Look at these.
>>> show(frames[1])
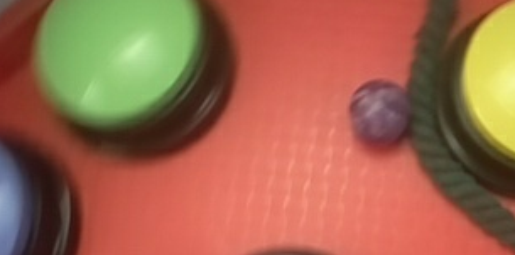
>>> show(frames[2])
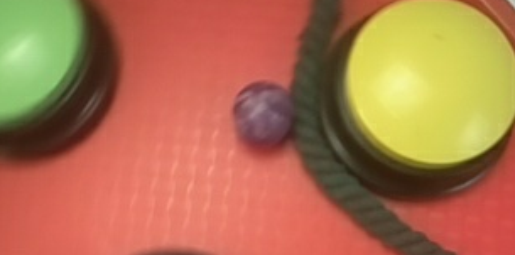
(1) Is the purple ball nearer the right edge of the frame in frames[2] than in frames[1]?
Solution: No
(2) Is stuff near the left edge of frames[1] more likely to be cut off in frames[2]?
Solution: Yes
